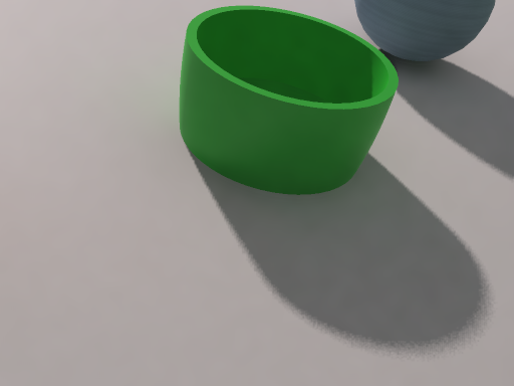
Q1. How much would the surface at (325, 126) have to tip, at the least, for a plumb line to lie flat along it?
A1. 2 deg

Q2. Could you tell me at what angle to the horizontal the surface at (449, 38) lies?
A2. 74 deg

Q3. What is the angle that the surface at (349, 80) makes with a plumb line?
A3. 4 deg

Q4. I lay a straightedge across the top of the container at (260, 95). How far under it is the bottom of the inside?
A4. 1.1 in

